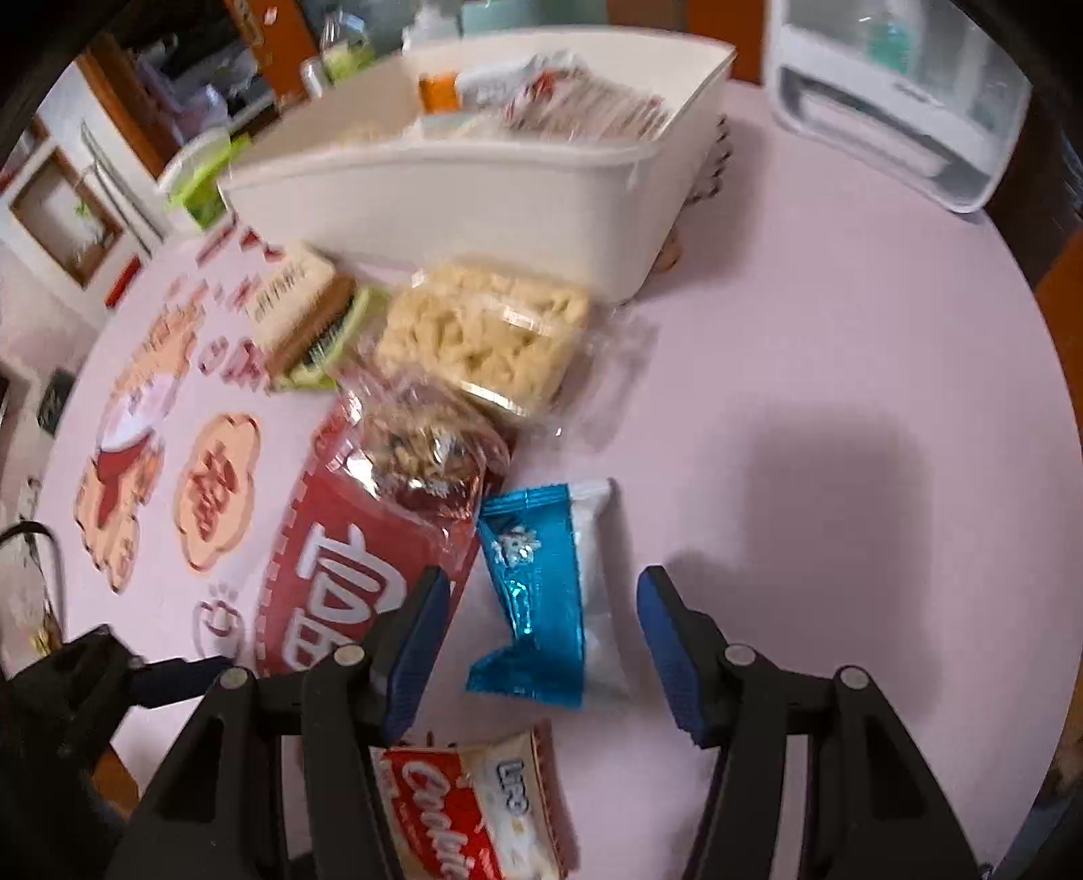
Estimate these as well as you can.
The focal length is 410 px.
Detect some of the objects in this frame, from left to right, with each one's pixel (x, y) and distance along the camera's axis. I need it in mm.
green snack packet: [313, 371]; 167 mm
wrapped nut candy: [420, 449]; 132 mm
wrapped nut candy: [509, 341]; 145 mm
blue snack packet: [539, 546]; 127 mm
white plastic bin: [598, 217]; 122 mm

